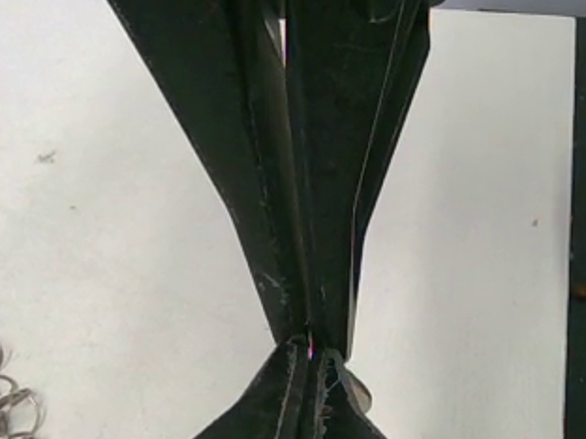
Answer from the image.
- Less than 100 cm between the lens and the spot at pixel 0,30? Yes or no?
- yes
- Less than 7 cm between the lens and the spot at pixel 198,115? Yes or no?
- no
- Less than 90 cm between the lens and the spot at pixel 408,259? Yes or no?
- yes
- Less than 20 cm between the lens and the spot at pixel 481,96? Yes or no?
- no
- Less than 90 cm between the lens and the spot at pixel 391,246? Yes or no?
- yes
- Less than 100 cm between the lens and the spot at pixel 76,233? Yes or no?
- yes
